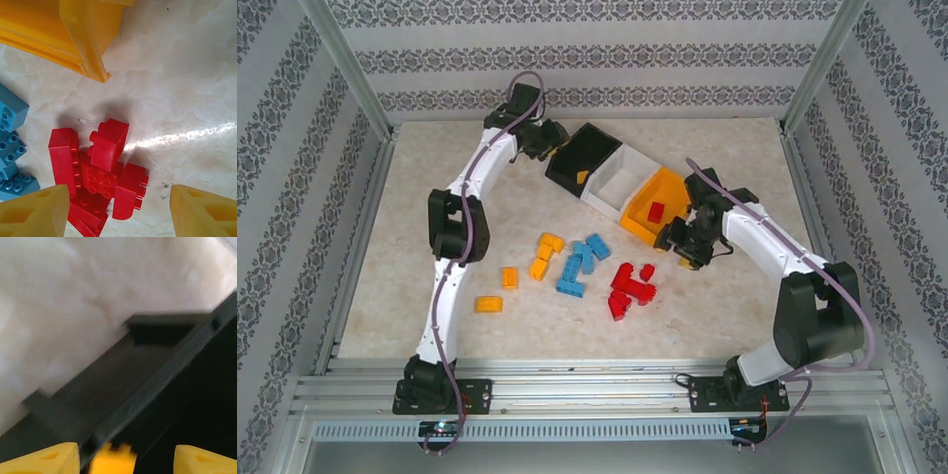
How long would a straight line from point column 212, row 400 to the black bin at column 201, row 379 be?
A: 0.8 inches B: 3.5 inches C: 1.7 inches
A
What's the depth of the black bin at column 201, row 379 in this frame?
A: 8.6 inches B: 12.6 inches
A
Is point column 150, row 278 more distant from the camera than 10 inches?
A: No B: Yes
A
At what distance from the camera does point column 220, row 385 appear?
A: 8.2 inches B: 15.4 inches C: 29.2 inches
A
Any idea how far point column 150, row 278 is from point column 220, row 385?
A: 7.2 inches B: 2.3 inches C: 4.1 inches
C
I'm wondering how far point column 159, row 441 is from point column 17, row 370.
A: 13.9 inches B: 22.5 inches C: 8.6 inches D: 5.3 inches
D
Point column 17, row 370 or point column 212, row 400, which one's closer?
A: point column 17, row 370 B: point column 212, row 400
A
